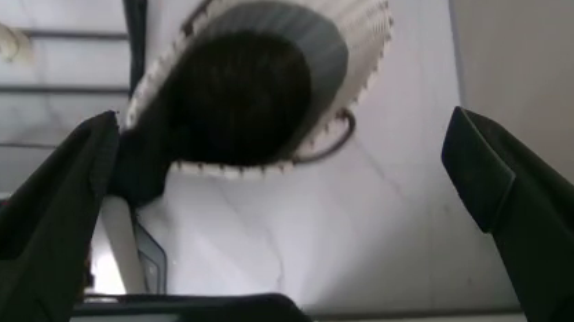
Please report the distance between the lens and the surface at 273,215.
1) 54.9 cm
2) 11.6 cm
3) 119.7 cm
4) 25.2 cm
3)
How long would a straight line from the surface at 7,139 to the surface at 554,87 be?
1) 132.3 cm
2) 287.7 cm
1)
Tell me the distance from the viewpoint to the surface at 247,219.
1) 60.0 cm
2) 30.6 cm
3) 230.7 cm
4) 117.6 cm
4)
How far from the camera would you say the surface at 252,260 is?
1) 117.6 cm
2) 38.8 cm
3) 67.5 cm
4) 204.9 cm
1)
